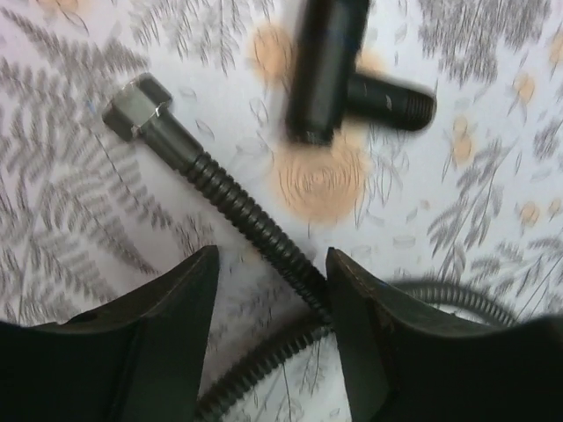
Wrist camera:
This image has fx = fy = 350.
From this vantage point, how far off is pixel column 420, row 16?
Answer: Estimated at 16 cm.
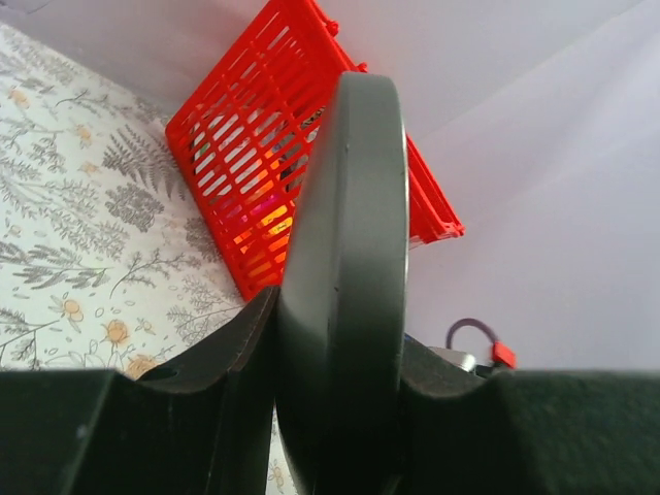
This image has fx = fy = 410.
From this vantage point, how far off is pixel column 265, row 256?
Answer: Estimated at 45 cm.
